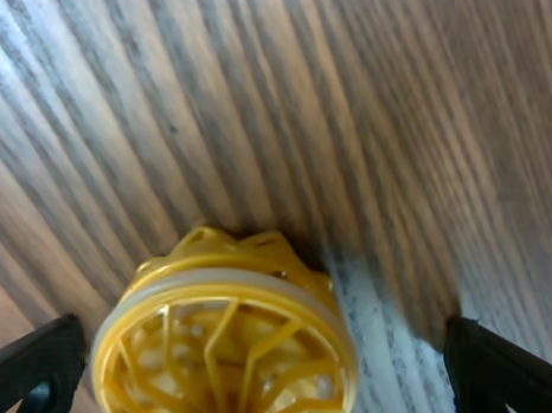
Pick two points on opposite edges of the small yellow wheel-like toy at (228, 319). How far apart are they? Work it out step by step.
Real span ≈ 4.5 cm
Edge pixels: (107, 319), (340, 319)
Span in the image = 340 - 107 = 233 px
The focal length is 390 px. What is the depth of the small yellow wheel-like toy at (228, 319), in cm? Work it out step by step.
Depth = focal length × real span / span in the image = 390 × 4.5 / 233 = 7.5 cm
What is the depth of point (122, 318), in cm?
7.3
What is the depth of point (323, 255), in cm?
9.2
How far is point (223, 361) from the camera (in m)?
0.077
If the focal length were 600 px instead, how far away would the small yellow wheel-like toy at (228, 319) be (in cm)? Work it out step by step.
Depth = focal length × real span / span in the image = 600 × 4.5 / 233 = 11.6 cm
